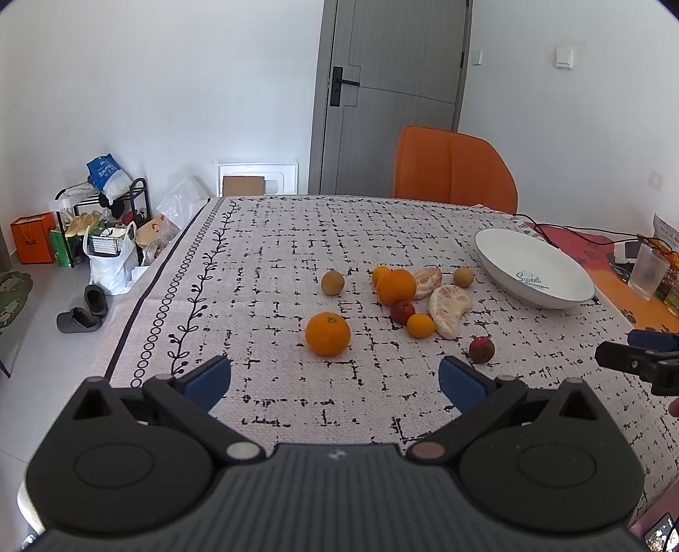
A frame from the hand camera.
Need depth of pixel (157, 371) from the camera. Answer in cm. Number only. 22.6
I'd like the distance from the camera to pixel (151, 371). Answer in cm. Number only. 22.4
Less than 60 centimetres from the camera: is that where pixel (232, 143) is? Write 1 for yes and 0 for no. 0
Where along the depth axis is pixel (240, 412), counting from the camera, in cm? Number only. 20.7
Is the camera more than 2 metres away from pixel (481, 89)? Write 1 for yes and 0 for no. 0
